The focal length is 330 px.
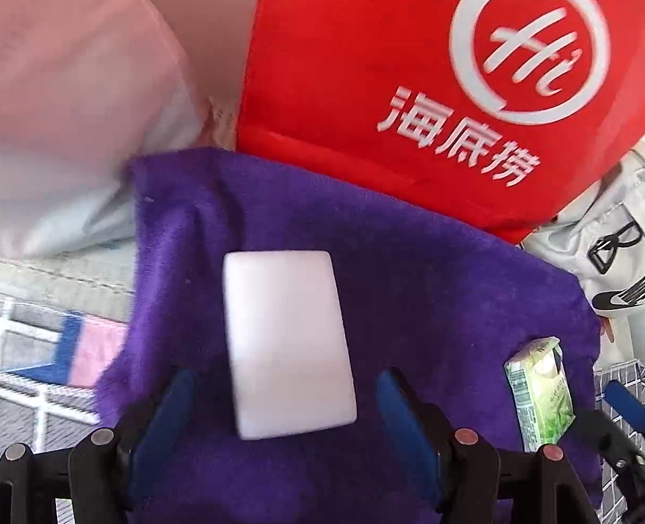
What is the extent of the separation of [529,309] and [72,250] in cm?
32.4

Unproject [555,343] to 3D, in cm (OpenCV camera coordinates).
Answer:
(18.0, 5.6, 19.5)

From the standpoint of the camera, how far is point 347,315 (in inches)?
6.90

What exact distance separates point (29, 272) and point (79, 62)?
122 millimetres

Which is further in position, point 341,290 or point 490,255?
point 490,255

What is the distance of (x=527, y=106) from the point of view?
120mm

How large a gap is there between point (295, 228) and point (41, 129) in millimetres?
131

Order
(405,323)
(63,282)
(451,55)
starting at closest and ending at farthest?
(451,55) → (63,282) → (405,323)

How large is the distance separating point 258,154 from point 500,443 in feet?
0.791

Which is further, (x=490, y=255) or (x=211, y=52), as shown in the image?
(x=490, y=255)

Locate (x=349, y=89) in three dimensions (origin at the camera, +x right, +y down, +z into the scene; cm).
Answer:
(1.4, -7.7, 13.1)

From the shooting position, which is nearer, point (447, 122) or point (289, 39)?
point (289, 39)

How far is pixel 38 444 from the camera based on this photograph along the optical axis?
9.2cm

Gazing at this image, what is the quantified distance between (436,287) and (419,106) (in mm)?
117

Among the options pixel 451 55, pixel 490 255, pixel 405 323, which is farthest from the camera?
pixel 490 255

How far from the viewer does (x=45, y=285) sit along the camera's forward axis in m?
0.126

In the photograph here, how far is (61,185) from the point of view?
95 millimetres

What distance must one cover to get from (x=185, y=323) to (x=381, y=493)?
0.432 ft

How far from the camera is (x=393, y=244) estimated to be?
7.54 inches

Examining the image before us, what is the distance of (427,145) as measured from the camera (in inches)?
6.03

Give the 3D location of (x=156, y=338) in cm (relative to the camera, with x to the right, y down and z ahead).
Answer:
(-6.4, 2.9, 11.2)

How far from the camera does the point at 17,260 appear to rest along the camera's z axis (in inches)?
4.83

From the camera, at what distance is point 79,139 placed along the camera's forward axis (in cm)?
8.8
